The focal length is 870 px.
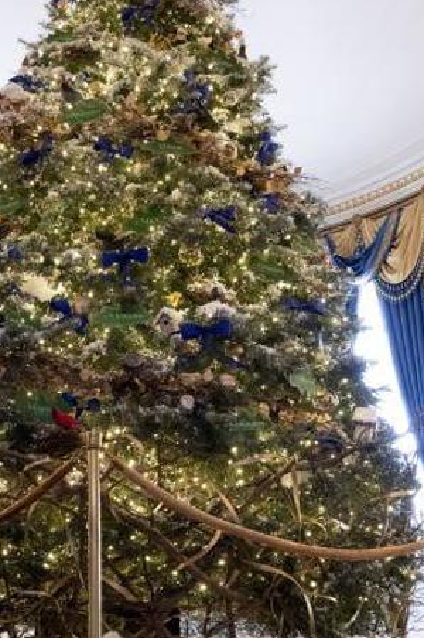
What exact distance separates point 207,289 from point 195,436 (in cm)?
69

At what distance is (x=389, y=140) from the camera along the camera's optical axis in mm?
9455

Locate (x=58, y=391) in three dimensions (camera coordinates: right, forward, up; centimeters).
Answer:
(-64, 357, -30)

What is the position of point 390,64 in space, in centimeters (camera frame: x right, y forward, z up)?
(161, 842, 230)

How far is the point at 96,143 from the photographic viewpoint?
4229 mm

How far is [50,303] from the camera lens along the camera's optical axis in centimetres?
381

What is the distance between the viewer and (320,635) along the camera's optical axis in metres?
3.38

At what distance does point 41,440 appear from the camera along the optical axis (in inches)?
137

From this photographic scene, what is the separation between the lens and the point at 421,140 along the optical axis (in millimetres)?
9321

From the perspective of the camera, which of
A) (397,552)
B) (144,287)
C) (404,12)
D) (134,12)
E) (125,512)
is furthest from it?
(404,12)

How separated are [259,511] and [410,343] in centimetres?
580

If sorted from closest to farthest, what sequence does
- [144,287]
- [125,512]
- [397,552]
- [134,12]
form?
[397,552] < [125,512] < [144,287] < [134,12]

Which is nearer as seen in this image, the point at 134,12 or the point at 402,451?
the point at 402,451

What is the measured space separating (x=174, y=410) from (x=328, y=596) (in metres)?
0.94

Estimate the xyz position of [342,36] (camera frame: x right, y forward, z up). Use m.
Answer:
(1.13, 8.08, 2.46)

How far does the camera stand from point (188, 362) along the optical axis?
3647 mm

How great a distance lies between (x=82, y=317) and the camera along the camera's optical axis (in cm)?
373

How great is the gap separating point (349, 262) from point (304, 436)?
613 cm

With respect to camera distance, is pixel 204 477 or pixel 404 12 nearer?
pixel 204 477

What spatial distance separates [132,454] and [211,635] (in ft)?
2.55

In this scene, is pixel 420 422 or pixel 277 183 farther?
pixel 420 422

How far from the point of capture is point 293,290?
425 centimetres

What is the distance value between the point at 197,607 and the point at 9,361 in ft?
4.19
